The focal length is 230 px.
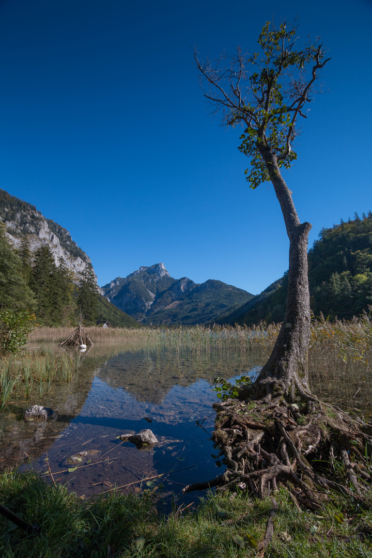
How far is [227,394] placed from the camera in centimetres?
451

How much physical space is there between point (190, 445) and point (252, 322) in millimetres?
74659

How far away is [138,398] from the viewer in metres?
6.50

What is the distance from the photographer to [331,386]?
6.99 meters

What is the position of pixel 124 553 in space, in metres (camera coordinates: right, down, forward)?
(-0.42, 1.85, 1.55)

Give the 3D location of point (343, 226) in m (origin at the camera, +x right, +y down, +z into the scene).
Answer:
(52.18, -17.51, 75.62)

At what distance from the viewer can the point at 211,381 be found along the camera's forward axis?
849 cm

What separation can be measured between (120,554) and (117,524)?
0.34 metres

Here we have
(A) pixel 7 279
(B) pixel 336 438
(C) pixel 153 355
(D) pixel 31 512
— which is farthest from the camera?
(A) pixel 7 279

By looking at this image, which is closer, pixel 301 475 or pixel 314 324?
pixel 301 475

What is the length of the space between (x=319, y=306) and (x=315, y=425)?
55286mm

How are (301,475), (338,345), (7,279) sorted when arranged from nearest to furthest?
(301,475) → (338,345) → (7,279)

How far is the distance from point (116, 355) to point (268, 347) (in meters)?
9.67

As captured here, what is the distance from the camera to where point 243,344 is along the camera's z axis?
1658 cm

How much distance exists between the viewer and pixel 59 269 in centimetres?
4566

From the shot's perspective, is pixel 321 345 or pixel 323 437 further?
pixel 321 345

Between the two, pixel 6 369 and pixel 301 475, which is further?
pixel 6 369

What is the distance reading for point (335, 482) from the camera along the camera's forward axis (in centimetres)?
235

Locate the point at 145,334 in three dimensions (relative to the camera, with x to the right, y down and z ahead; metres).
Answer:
(-5.22, 7.17, 29.83)

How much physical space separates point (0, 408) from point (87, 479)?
3612mm

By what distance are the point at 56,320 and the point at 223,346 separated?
32997 mm

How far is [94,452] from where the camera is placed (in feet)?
11.6

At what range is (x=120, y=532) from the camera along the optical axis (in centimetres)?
176
